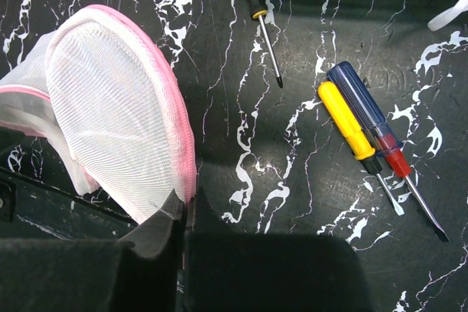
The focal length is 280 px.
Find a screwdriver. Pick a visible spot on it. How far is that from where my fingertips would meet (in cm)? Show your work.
Where the fingertips would meet: at (188, 192), depth ≈ 14.9 cm
Screwdriver: at (343, 76), depth ≈ 25.6 cm
Ahead = object depth − fingertip depth = 25.6 − 14.9 = 10.7 cm
Right of the fingertips ≈ 13.6 cm
Down from the fingertips ≈ -9.3 cm
Distance = √(ahead² + right² + down²) = √(10.7² + 13.6² + (-9.3)²) = 19.6 cm
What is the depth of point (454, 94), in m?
0.25
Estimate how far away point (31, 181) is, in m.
0.43
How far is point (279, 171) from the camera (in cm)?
31.0
